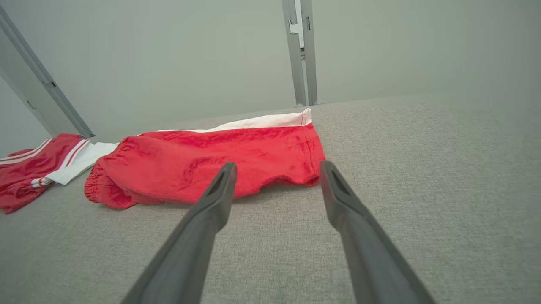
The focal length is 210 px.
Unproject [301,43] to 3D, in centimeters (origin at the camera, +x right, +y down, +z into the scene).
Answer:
(9.9, -33.5, 64.0)

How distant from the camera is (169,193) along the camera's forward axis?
23.3 centimetres

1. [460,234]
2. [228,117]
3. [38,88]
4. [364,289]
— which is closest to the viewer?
[364,289]

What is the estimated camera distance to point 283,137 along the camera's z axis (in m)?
0.31

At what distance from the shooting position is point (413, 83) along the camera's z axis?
656mm

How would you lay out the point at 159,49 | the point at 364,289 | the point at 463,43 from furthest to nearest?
the point at 159,49 > the point at 463,43 > the point at 364,289

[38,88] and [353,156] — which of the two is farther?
[38,88]

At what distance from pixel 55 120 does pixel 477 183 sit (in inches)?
50.48

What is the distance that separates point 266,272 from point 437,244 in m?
0.14

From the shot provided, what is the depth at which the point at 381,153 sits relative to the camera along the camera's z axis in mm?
258

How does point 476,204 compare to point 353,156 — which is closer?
point 476,204

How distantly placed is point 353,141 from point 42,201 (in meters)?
0.50

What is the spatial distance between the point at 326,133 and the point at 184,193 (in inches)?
8.40

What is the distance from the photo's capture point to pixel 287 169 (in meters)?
0.24

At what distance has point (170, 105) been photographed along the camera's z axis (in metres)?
0.83

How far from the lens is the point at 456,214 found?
0.592 feet

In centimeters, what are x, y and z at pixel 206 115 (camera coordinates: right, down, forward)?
(-25.5, -14.3, 83.2)

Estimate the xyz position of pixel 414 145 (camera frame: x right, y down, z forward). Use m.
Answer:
(0.183, -0.009, 0.261)

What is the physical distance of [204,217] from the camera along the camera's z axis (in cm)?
7.5

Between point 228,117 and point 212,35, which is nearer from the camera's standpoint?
point 228,117

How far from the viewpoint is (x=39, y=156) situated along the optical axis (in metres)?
0.39

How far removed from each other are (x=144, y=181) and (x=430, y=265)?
29.0cm

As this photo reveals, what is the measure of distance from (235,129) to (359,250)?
0.931 feet
